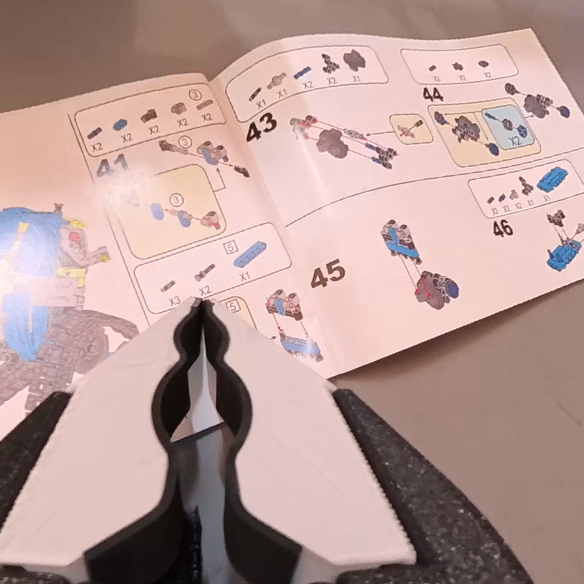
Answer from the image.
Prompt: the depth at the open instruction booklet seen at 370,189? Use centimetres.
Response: about 18.2 cm

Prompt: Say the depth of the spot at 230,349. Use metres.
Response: about 0.108 m

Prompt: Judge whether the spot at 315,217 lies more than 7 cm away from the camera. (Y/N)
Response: Y

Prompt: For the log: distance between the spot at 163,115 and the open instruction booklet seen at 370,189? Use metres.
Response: about 0.082 m

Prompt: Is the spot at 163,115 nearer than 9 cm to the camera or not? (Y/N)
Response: N

